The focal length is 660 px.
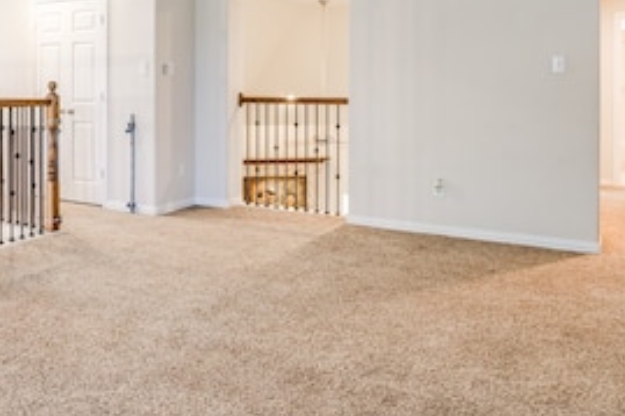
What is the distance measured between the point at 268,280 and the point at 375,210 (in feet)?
6.39

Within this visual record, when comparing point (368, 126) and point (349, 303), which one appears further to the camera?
point (368, 126)

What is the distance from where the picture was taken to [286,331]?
11.2 ft

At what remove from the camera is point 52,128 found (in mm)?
5161

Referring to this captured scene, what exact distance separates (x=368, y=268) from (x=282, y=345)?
4.99ft

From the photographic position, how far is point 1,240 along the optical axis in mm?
4786

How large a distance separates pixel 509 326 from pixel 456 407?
107cm

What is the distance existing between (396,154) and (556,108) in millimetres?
1207

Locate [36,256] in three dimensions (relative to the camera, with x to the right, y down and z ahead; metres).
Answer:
(-1.91, 0.36, 4.41)

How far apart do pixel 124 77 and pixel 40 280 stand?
2812 millimetres

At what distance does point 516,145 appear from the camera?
219 inches

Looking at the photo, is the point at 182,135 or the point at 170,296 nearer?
the point at 170,296

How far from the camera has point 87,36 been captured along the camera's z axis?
6.42 m

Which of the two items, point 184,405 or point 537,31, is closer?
point 184,405

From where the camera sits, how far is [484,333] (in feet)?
11.9

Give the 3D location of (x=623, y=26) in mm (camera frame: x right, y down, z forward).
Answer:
(4019, -2511, 9903)

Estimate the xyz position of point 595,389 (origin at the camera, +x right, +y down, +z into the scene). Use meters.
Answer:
(1.04, 0.67, 3.10)

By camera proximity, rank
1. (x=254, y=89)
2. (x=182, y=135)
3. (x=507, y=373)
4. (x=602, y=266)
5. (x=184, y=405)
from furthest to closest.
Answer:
1. (x=254, y=89)
2. (x=182, y=135)
3. (x=602, y=266)
4. (x=507, y=373)
5. (x=184, y=405)

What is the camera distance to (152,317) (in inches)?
136

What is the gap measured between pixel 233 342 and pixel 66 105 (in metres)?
4.40

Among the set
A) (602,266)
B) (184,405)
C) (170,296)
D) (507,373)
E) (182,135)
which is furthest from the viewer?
(182,135)

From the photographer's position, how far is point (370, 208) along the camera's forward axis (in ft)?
19.6

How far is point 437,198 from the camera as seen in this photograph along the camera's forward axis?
229 inches
